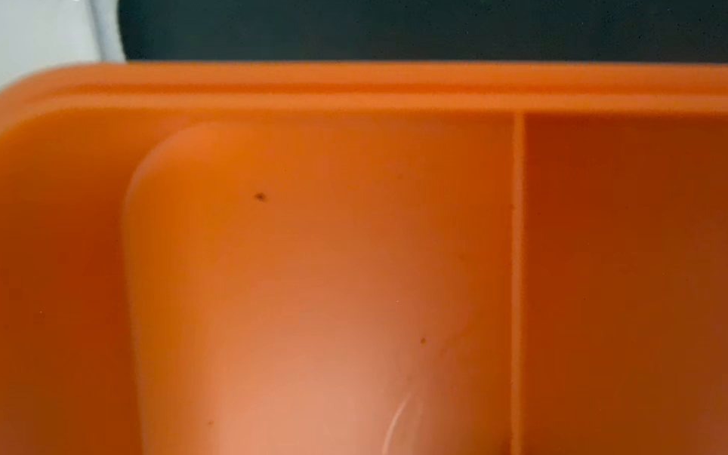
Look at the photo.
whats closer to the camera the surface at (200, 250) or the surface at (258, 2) Looks like the surface at (200, 250).
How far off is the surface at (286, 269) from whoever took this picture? Looks like 12.0 cm.
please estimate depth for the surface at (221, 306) The surface at (221, 306) sits about 12.5 cm away.
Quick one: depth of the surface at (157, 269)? It's about 12.7 cm away.
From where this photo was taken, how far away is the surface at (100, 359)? Close to 12.6 cm.
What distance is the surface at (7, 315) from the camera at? Looks like 11.0 cm.
